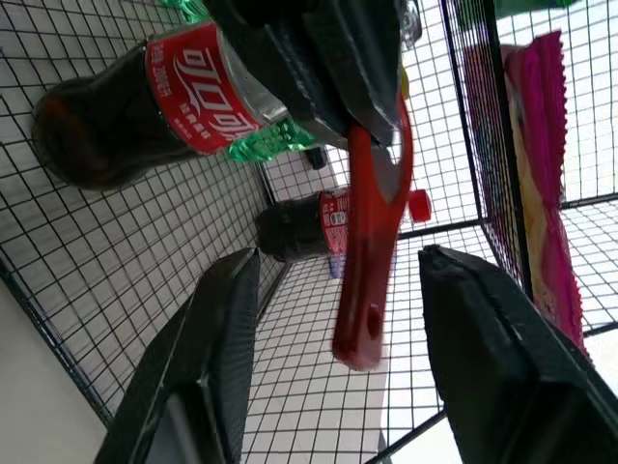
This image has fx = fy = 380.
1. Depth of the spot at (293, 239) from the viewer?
343 millimetres
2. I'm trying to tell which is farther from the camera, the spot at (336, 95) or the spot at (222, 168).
the spot at (222, 168)
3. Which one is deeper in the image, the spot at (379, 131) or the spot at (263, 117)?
the spot at (263, 117)
